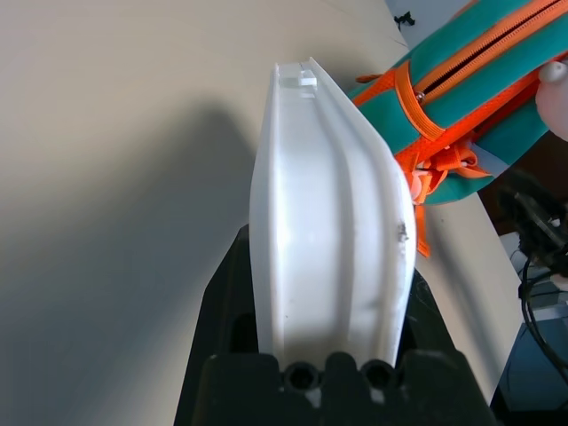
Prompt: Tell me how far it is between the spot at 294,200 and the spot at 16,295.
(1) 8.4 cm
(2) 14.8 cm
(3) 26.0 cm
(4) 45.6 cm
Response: 2

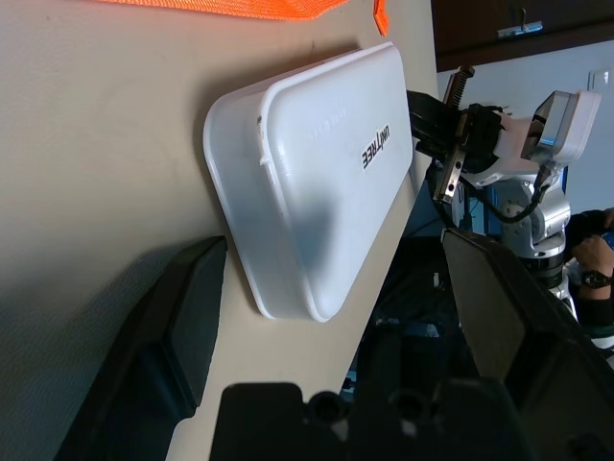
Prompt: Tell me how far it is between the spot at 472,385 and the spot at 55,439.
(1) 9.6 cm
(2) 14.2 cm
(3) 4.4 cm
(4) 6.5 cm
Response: 1

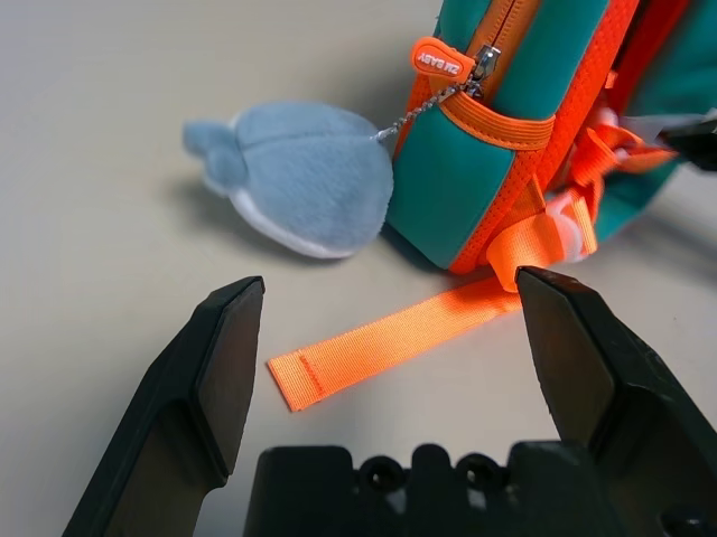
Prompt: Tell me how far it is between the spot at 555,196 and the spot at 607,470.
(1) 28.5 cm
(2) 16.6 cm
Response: 2

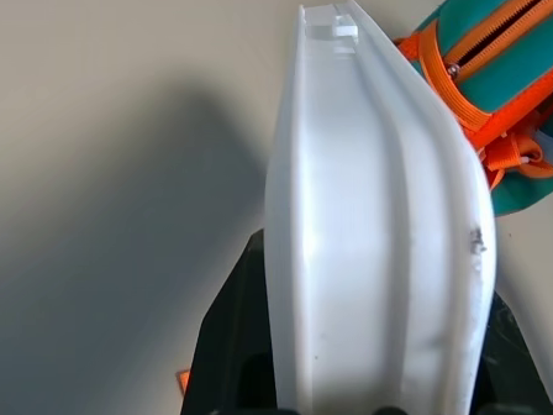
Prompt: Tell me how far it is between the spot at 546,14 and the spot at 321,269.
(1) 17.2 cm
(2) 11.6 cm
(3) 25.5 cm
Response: 3

